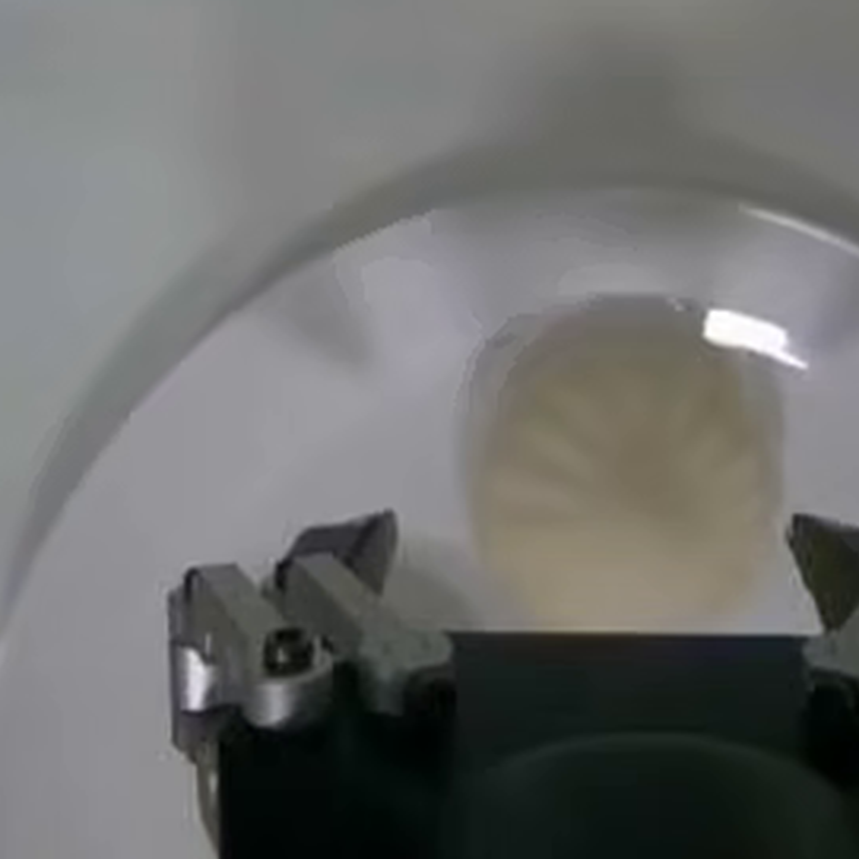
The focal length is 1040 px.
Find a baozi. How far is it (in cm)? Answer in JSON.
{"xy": [626, 461], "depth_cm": 26.7}
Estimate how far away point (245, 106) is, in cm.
28.8
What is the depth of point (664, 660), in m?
0.158
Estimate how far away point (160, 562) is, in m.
0.267
